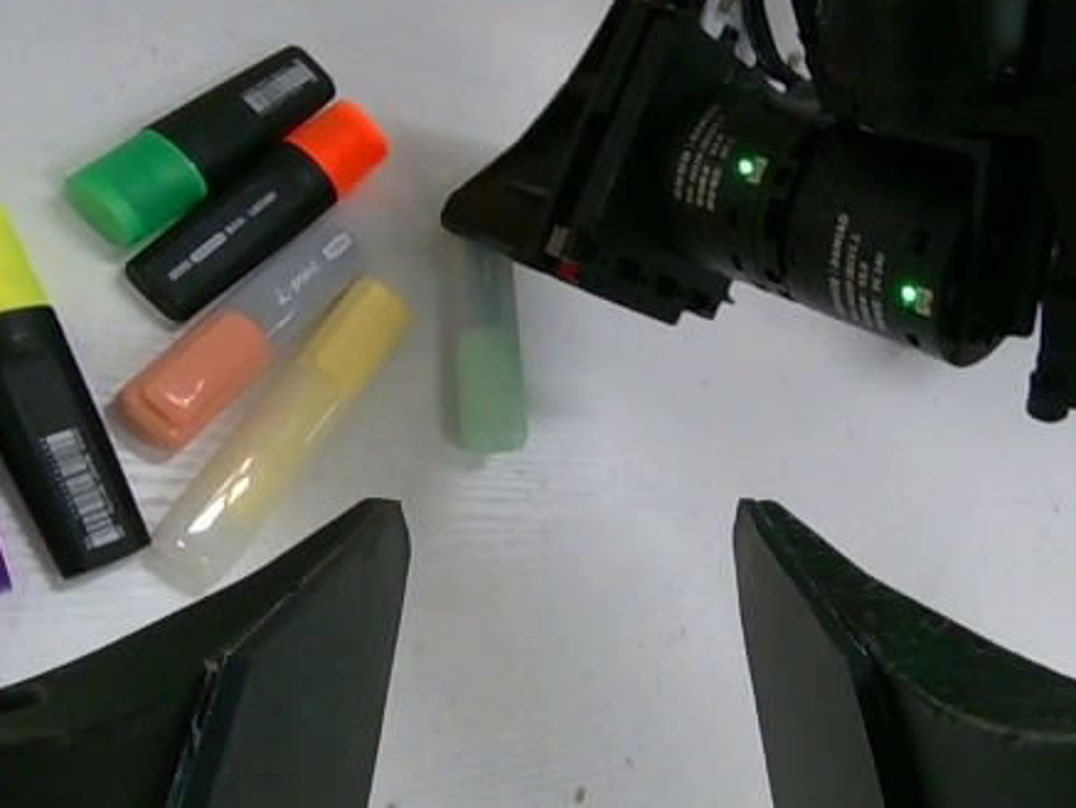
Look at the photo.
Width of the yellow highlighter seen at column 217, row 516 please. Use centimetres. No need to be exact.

Somewhere near 2 centimeters.

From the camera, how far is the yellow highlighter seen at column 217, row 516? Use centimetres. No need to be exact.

Roughly 28 centimeters from the viewpoint.

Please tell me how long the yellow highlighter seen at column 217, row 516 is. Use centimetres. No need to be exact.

Maybe 12 centimeters.

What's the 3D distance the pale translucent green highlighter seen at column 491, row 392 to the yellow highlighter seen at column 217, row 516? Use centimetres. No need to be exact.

Straight line: 10 centimeters.

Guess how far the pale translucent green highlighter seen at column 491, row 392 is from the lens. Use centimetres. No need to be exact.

The pale translucent green highlighter seen at column 491, row 392 sits about 35 centimeters away.

